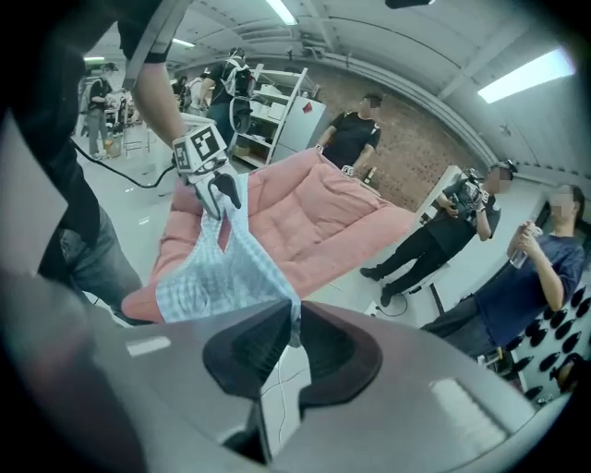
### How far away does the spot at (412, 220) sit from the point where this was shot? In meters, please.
Close to 0.30 m.

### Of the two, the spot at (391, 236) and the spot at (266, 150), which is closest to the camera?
Pretty sure it's the spot at (391, 236).

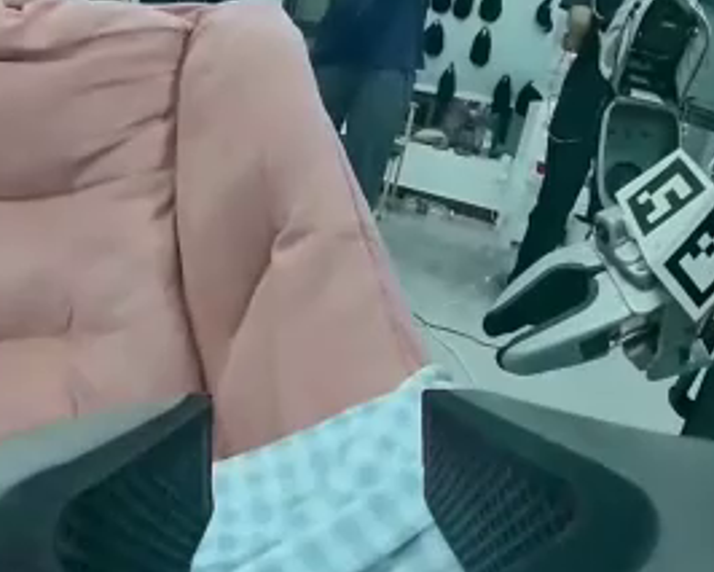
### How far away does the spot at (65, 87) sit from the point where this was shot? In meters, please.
Close to 0.30 m.

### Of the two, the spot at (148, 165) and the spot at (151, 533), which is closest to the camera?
Pretty sure it's the spot at (151, 533).

